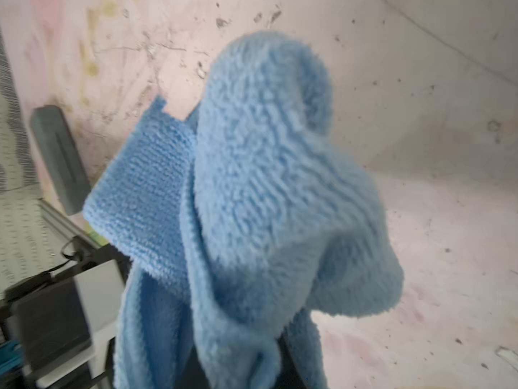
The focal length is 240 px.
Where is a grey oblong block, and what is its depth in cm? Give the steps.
Pixel: (57, 157)
Endpoints: (45, 165), (78, 152)
Span in the image = √((78 − 45)² + (165 − 152)²) = 35 px
True span ≈ 5.3 cm
Distance from the camera = focal length × true span / span in the image = 240 × 5.3 / 35 = 36.3 cm
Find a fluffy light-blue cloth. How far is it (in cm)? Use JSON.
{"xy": [267, 184], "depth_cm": 5.6}
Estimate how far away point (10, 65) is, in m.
0.512
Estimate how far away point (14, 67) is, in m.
0.496
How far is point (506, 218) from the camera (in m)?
0.114
